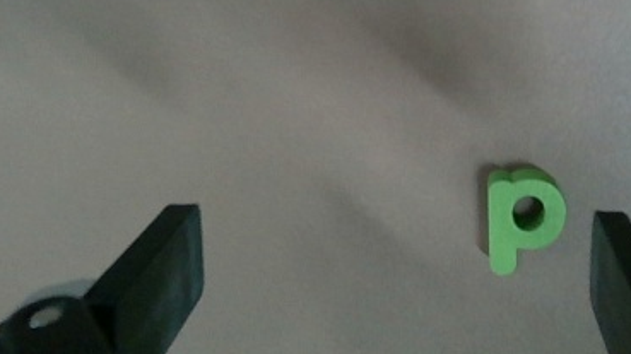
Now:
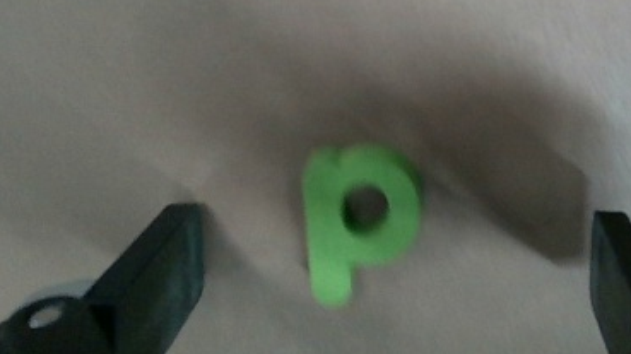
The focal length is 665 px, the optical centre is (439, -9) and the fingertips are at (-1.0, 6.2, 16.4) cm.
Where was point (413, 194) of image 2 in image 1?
[562, 204]
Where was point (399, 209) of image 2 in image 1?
[551, 213]
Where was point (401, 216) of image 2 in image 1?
[552, 218]
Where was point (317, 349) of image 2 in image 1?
[488, 305]
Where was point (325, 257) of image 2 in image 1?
[500, 244]
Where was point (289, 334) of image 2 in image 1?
[470, 294]
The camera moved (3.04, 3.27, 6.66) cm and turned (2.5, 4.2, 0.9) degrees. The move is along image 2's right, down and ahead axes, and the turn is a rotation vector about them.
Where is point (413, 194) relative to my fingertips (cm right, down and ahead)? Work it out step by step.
Same point in image 1: (562, 204)
Lens distortion: small
Corrected for the turn = (562, 204) rotated by (-2.5, -4.2, -0.9) degrees = (517, 232)
Parallax in x = 517 − 413 = 104 px
Pixels from centre = 517 − 439 = 78 px
Depth = (focal length × move right − pixels from centre × move ahead) ÷ parallax = (665 × 3.04 − 78 × 6.66) ÷ 104 = (2021.6 − 519.48) ÷ 104 = 1502.12 ÷ 104 = 14.4 cm
Right of the camera = (x − centre x) × depth ÷ focal length = (413 − 439) × 14.4 ÷ 665 = -0.6 cm
Down from the camera = (y − centre y) × depth ÷ focal length = (194 − (-9)) × 14.4 ÷ 665 = 4.4 cm
From the fingertips = (right, down, depth) − fingertips = (-0.6, 4.4, 14.4) − (-1.0, 6.2, 16.4) = (0.4, -1.8, -2.0) cm
Would closing now pinch that exact spot? no
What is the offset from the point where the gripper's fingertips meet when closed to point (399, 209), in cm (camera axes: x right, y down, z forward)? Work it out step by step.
Same point in image 1: (551, 213)
Lens distortion: small
Corrected for the turn = (551, 213) rotated by (-2.5, -4.2, -0.9) degrees = (506, 242)
Parallax in x = 506 − 399 = 107 px
Pixels from centre = 506 − 439 = 67 px
Depth = (focal length × move right − pixels from centre × move ahead) ÷ parallax = (665 × 3.04 − 67 × 6.66) ÷ 107 = (2021.6 − 446.22) ÷ 107 = 1575.38 ÷ 107 = 14.7 cm
Right of the camera = (x − centre x) × depth ÷ focal length = (399 − 439) × 14.7 ÷ 665 = -0.9 cm
Down from the camera = (y − centre y) × depth ÷ focal length = (209 − (-9)) × 14.7 ÷ 665 = 4.8 cm
From the fingertips = (right, down, depth) − fingertips = (-0.9, 4.8, 14.7) − (-1.0, 6.2, 16.4) = (0.1, -1.4, -1.7) cm
Would closing now pinch that exact spot? maybe
